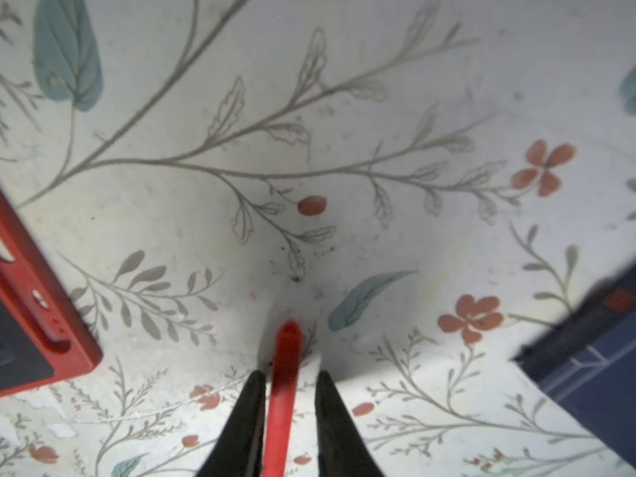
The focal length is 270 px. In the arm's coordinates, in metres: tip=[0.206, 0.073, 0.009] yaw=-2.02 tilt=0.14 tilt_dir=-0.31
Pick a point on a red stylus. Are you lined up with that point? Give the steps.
Red stylus: at (289, 341)
Where the gripper would land: (293, 386)
Error right in the image ≈ -0.002 m
Error up in the image ≈ 0.019 m
Image right, in the arm's axes = (cos(yaw), sin(yaw)) = (cos(-2.02), sin(-2.02)) = (-0.434, -0.901)
Image up, in the arm's axes = (-sin(yaw), cos(yaw)) = (0.901, -0.434)
Move = error right * image right + error up * image up = -0.002 * (-0.434, -0.901) + 0.019 * (0.901, -0.434) = (0.018, -0.006) m
Target = tip + move = (0.206, 0.073) + (0.018, -0.006) = (0.224, 0.067) m
Distance to move = sqrt(0.018^2 + (-0.006)^2) = 0.019 m
Lined up (within 0.02 m)? 0.019 < 0.02, so yes
